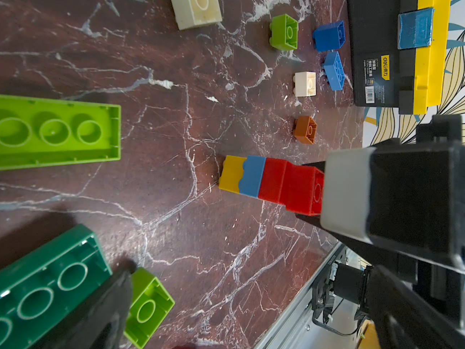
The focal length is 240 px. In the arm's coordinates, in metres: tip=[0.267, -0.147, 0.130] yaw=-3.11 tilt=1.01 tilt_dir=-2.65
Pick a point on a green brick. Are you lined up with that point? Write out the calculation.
Green brick: at (17, 132)
Going straight down, the gripper lands at: (110, 213)
Error right in the picture ≈ -0.044 m
Error up in the picture ≈ 0.052 m
Picture right, in the arm's axes = (cos(yaw), sin(yaw)) = (cos(-3.11), sin(-3.11)) = (-1.000, -0.032)
Picture up, in the arm's axes = (-sin(yaw), cos(yaw)) = (0.032, -1.000)
Move = error right × picture right + error up × picture up = -0.044 × (-1.000, -0.032) + 0.052 × (0.032, -1.000) = (0.046, -0.051) m
New position = tip + move = (0.267, -0.147) + (0.046, -0.051) = (0.313, -0.198) m
Length of the move = √(0.046² + (-0.051)²) = 0.069 m
Lined up (within 0.02 m)? 0.069 ≥ 0.02, so no
